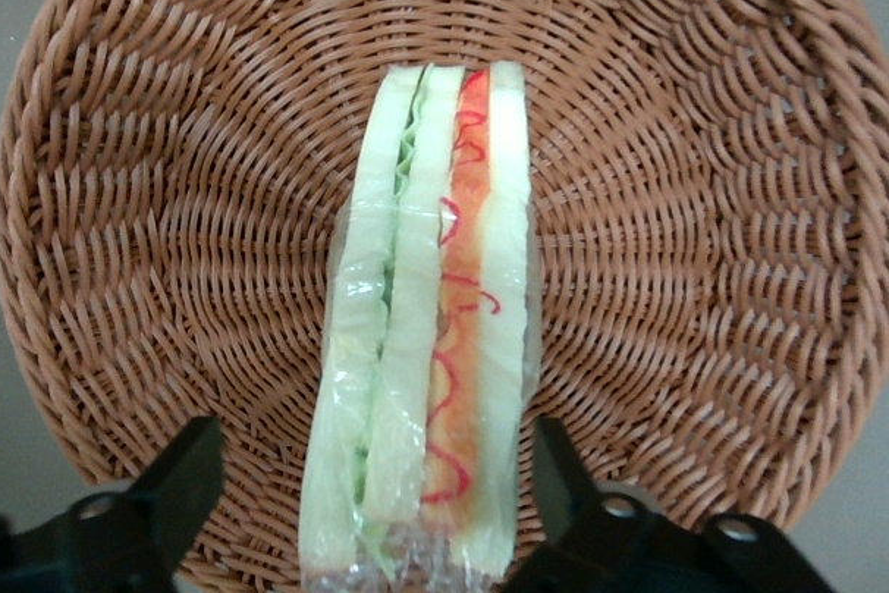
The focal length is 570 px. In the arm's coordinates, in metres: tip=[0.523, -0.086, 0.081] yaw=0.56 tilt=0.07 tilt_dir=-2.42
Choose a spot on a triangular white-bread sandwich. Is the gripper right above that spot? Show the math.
Triangular white-bread sandwich: at (333, 479)
Going straight down, the gripper lands at: (381, 430)
Gap right in the image ≈ -0.005 m
Gap up in the image ≈ 0.009 m, after correcting for the viewing angle (in raw pixels, the point is below the landing spot)
Image right, in the arm's axes = (cos(yaw), sin(yaw)) = (cos(0.56), sin(0.56)) = (0.847, 0.531)
Image up, in the arm's axes = (-sin(yaw), cos(yaw)) = (-0.531, 0.847)
Move = gap right * image right + gap up * image up = -0.005 * (0.847, 0.531) + 0.009 * (-0.531, 0.847) = (-0.009, 0.005) m
Target = tip + move = (0.523, -0.086) + (-0.009, 0.005) = (0.514, -0.081) m
Length of the move = sqrt((-0.009)^2 + 0.005^2) = 0.010 m
Lined up (within 0.02 m)? 0.010 < 0.02, so yes
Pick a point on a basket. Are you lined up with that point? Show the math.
Basket: at (216, 38)
Going straight down, the gripper lands at: (381, 430)
Gap right in the image ≈ -0.066 m
Gap up in the image ≈ 0.119 m
Image right, in the arm's axes = (cos(yaw), sin(yaw)) = (cos(0.56), sin(0.56)) = (0.847, 0.531)
Image up, in the arm's axes = (-sin(yaw), cos(yaw)) = (-0.531, 0.847)
Move = gap right * image right + gap up * image up = -0.066 * (0.847, 0.531) + 0.119 * (-0.531, 0.847) = (-0.119, 0.066) m
Target = tip + move = (0.523, -0.086) + (-0.119, 0.066) = (0.404, -0.020) m
Length of the move = sqrt((-0.119)^2 + 0.066^2) = 0.136 m
Lined up (within 0.02 m)? 0.136 >= 0.02, so no
